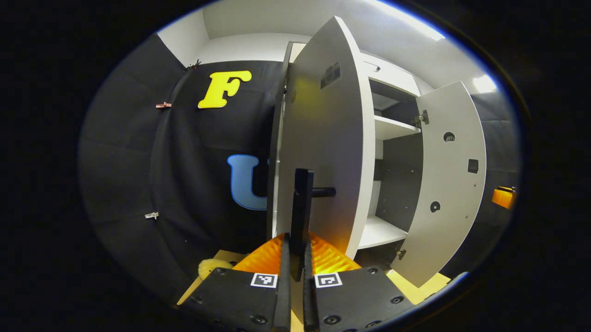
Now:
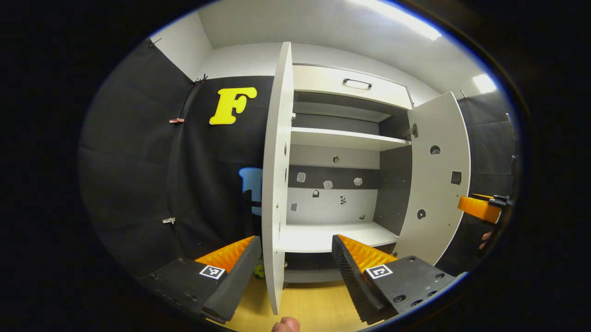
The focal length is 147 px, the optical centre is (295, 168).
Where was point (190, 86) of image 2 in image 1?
[181, 71]
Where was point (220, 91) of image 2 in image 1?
[212, 75]
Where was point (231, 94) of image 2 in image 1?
[224, 77]
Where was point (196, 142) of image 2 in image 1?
[183, 127]
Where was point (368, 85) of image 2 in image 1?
[377, 67]
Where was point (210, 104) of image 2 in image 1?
[200, 88]
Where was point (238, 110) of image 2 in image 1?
[230, 93]
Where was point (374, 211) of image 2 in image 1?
[376, 205]
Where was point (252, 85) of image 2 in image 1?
[246, 69]
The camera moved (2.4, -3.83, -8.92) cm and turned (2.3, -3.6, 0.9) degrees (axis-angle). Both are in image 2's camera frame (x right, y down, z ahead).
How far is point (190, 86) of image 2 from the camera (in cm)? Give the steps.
Same point in image 1: (181, 71)
Lens distortion: too large to triangulate
Estimated depth ≈ 72.1 cm
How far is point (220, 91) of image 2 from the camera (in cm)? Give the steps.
Same point in image 1: (212, 75)
Lens distortion: too large to triangulate
Estimated depth ≈ 78.5 cm
